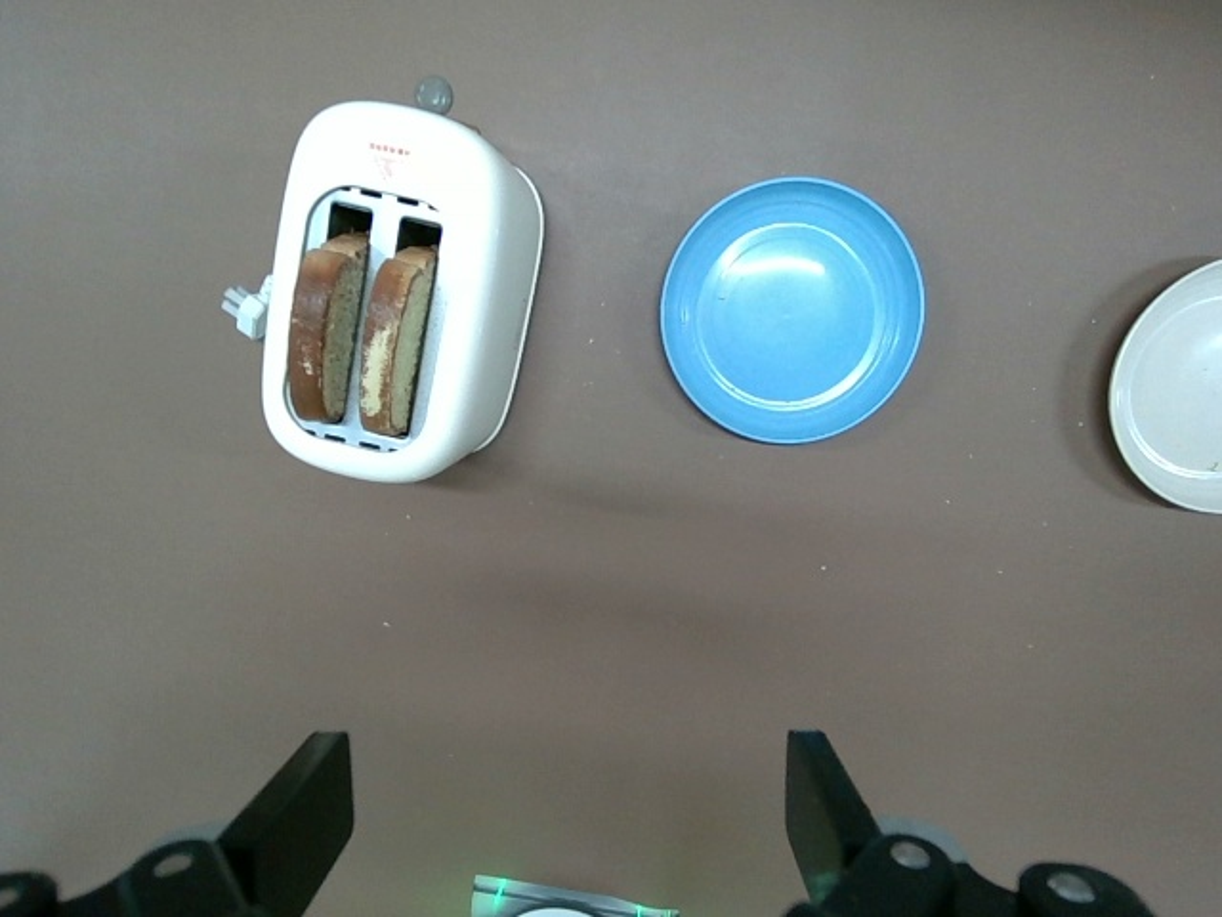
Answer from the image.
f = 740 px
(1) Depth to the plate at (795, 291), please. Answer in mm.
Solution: 571 mm.
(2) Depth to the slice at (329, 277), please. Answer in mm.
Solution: 375 mm.
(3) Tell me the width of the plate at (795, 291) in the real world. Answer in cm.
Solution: 19.7 cm.
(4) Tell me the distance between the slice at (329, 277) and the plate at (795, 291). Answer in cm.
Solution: 34.7 cm.
